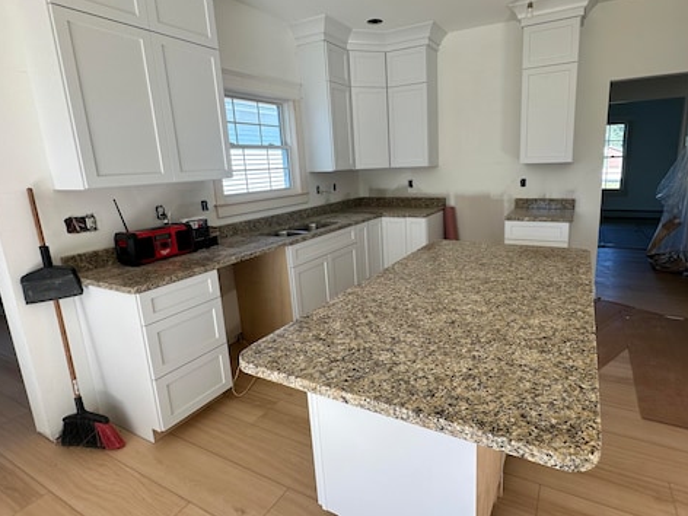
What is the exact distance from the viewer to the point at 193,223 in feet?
8.40

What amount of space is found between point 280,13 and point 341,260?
210cm

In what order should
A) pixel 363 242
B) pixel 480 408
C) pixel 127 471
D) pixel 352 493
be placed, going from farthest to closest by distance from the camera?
pixel 363 242 → pixel 127 471 → pixel 352 493 → pixel 480 408

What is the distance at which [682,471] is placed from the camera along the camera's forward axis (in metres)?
1.56

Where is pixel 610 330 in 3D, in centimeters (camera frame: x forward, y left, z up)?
(283, -215, -58)

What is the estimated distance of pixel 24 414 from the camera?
8.16 feet

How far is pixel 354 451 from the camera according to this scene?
1276mm

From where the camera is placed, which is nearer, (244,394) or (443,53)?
(244,394)

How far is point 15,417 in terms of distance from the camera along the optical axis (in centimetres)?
246

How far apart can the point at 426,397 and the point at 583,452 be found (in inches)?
12.2

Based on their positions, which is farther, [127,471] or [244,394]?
[244,394]

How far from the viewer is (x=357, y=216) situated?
3729mm

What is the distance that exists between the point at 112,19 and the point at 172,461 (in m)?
2.19

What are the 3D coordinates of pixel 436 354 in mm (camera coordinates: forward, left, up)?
(1006, -256, -257)

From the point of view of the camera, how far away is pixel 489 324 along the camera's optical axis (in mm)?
1156

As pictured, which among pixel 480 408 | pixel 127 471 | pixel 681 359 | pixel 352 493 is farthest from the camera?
pixel 681 359

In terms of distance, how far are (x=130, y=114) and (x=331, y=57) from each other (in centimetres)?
200

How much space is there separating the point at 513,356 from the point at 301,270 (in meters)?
2.04

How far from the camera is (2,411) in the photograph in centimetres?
253

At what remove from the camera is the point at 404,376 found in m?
0.92

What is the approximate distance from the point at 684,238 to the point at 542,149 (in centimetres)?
244

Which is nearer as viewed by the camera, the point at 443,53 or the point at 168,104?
the point at 168,104

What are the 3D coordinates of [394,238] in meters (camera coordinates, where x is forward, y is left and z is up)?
(3.81, -0.54, 0.21)
